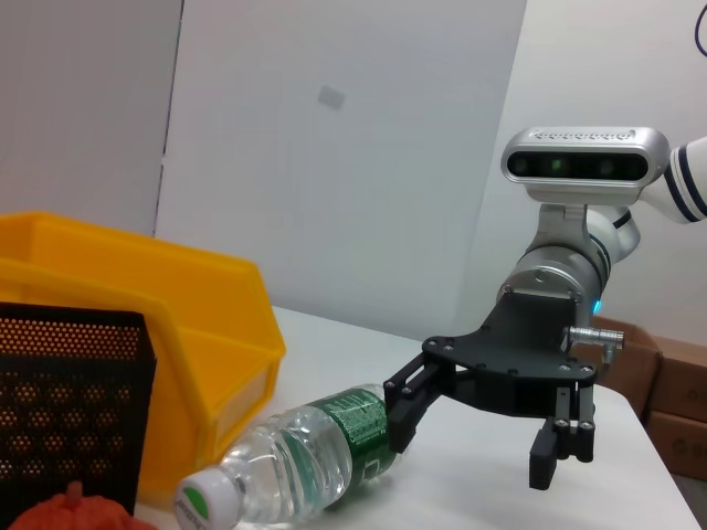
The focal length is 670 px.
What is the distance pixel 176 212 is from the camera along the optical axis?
86.7 centimetres

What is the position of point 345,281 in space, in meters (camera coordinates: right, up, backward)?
(-0.001, -0.016, -0.846)

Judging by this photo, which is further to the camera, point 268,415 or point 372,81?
point 372,81

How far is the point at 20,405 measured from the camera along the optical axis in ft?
0.961

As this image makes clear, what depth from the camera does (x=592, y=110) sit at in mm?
2060

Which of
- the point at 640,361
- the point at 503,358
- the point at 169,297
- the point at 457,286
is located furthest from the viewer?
the point at 640,361

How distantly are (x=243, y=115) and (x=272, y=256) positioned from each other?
179mm

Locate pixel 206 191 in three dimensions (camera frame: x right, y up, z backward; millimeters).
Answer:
(-178, 98, -856)

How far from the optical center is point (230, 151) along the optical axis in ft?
2.762

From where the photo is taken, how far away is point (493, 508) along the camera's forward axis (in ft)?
1.484

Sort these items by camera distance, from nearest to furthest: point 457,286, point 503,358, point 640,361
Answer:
point 503,358
point 457,286
point 640,361

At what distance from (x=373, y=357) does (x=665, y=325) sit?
5.708 feet

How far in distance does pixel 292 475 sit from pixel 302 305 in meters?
0.500

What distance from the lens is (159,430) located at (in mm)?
377

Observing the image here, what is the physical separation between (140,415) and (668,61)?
2.082 metres

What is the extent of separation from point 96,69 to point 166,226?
0.244 metres

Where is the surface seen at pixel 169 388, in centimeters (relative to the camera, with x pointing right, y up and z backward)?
(-9.6, -6.5, -36.8)

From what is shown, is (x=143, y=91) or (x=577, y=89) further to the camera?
(x=577, y=89)

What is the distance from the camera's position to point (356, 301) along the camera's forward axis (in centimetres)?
84.8

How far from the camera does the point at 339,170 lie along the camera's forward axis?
2.705ft

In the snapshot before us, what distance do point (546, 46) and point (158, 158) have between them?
157.6 cm

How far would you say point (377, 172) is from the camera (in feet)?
2.684
